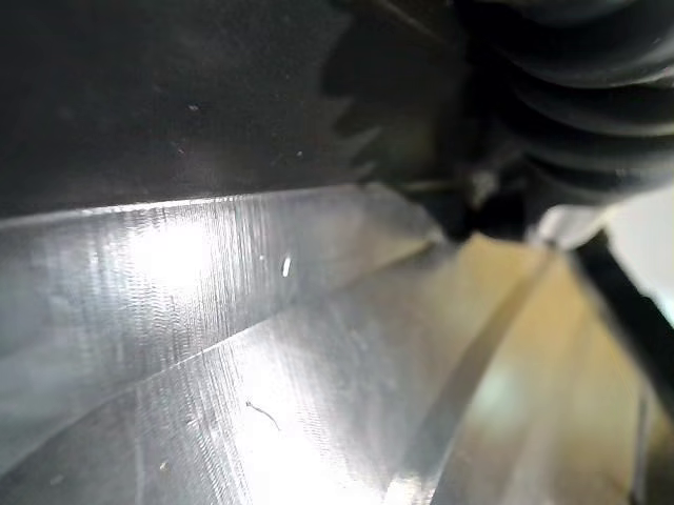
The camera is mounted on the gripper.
Of the surface at x=62, y=419 and the surface at x=620, y=139, the one with the larger depth is the surface at x=620, y=139.
Of the surface at x=414, y=159 and the surface at x=626, y=73, the more remote from the camera is the surface at x=414, y=159.
From the lens, the surface at x=620, y=275 is about 0.122 metres away.
